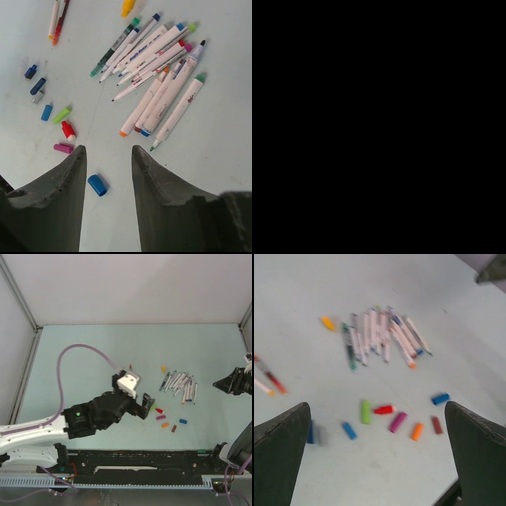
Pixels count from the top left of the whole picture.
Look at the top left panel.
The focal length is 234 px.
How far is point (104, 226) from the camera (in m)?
0.337
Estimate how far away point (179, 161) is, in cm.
28.6
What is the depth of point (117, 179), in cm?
33.6
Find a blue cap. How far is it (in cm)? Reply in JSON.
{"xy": [97, 185], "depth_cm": 34.1}
